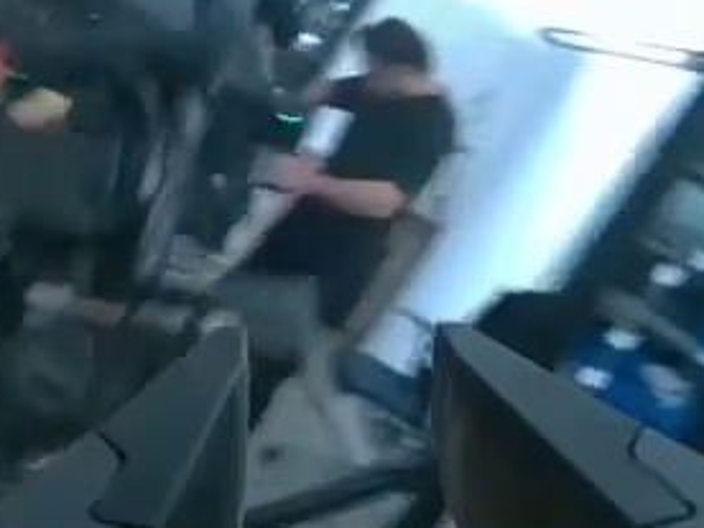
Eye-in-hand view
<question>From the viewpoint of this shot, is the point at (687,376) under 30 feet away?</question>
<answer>yes</answer>
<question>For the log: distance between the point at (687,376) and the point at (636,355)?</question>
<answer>0.9 feet</answer>
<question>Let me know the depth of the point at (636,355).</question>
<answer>15.9 feet</answer>
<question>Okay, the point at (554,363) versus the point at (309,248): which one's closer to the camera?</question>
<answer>the point at (554,363)</answer>
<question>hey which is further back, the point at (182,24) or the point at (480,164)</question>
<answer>the point at (480,164)</answer>
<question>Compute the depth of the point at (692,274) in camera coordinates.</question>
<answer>16.4 feet</answer>
